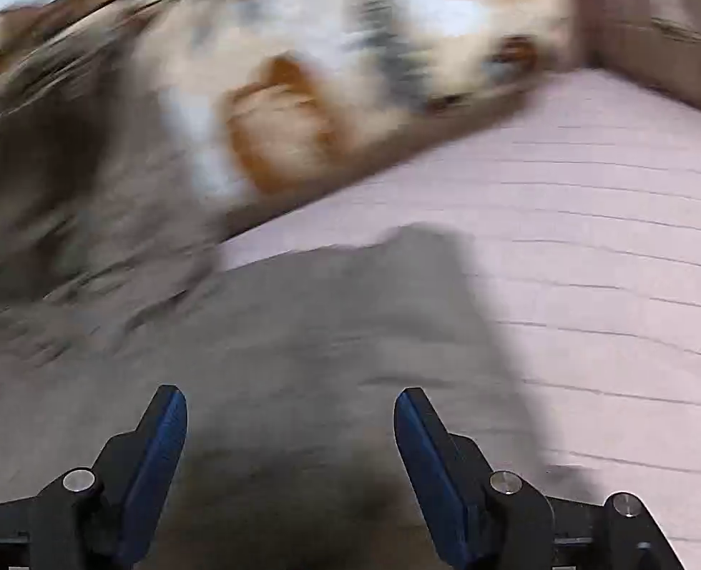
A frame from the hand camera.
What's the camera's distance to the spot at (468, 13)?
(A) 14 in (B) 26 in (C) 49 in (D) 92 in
A
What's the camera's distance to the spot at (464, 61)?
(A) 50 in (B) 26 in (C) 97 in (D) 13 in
D
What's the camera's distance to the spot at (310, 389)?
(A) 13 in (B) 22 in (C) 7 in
C
